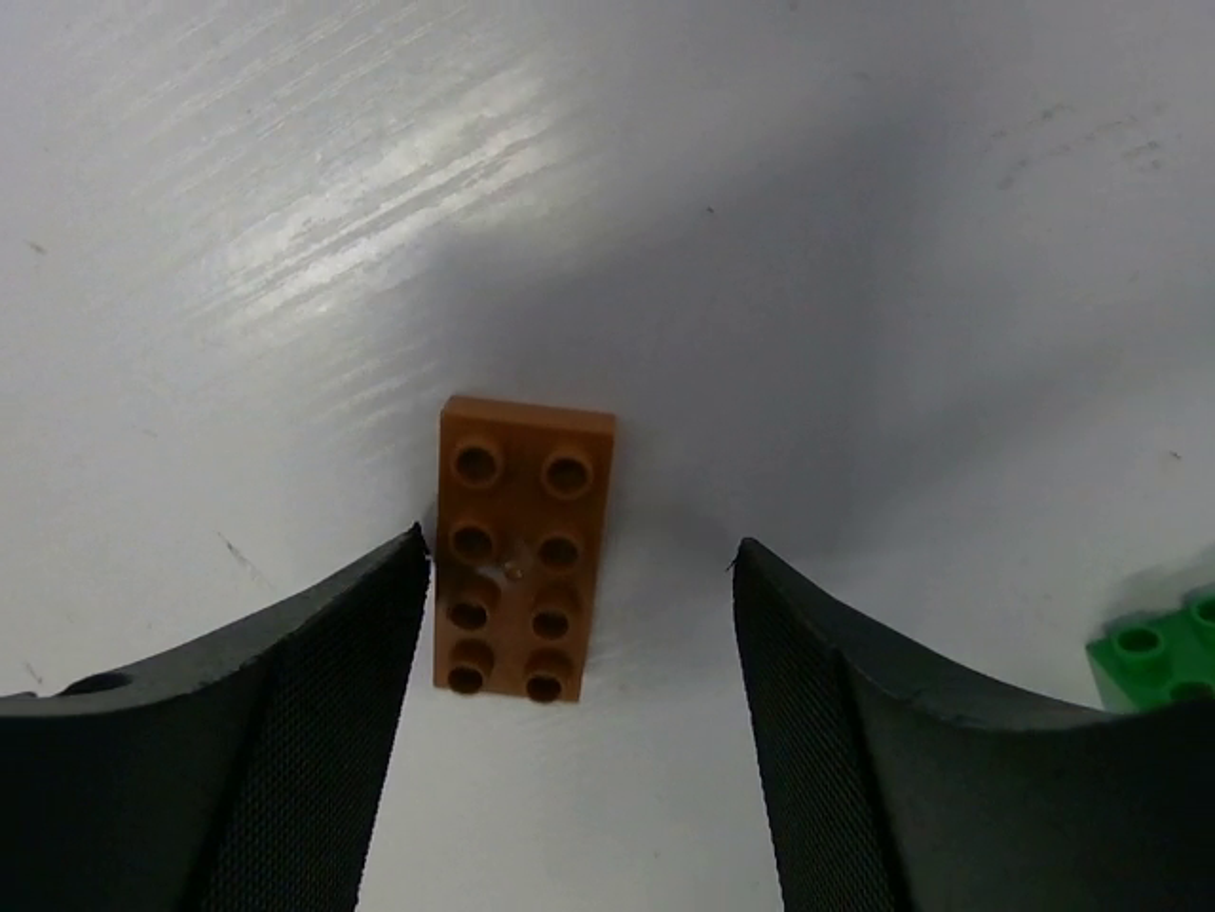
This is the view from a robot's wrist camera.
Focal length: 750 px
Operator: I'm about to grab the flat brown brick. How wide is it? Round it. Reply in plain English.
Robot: My estimate is 3 cm.
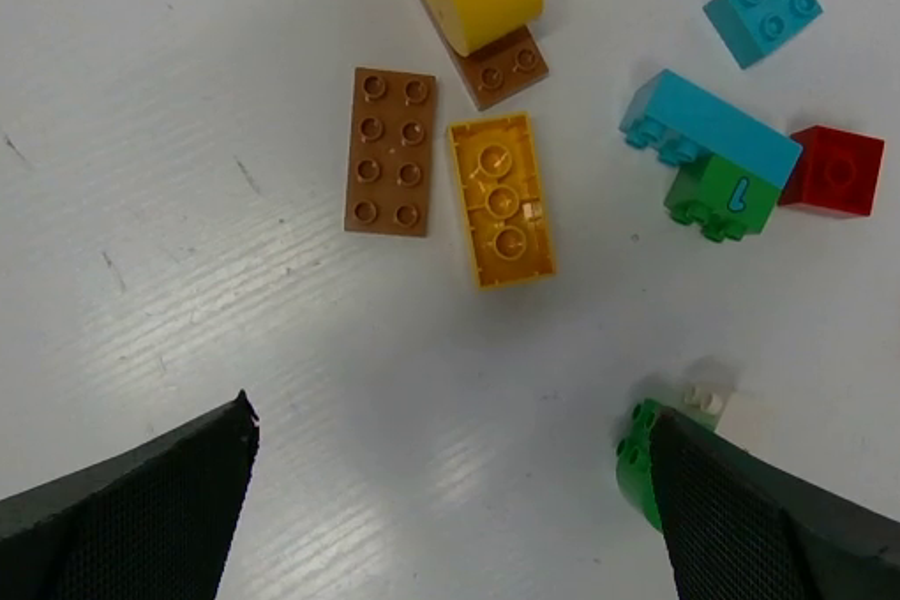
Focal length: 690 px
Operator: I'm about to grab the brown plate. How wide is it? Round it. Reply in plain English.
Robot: My estimate is 3 cm.
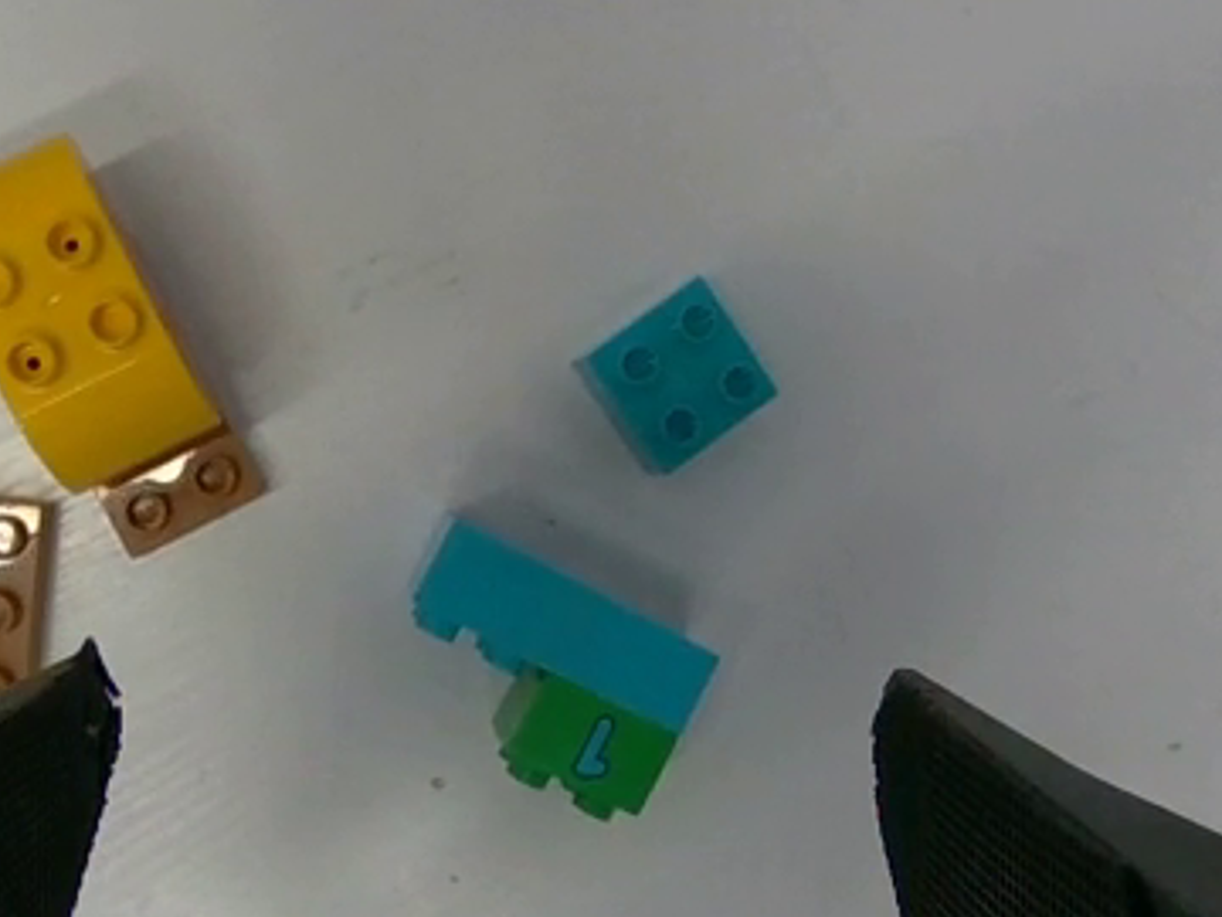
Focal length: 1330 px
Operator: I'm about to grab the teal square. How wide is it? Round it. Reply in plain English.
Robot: My estimate is 3 cm.
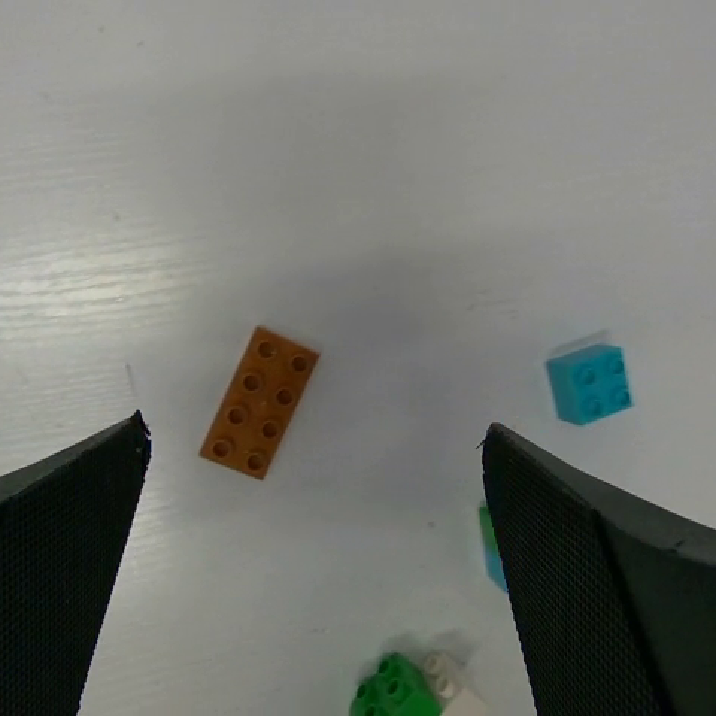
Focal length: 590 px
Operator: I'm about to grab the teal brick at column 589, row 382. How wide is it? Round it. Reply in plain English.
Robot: My estimate is 4 cm.
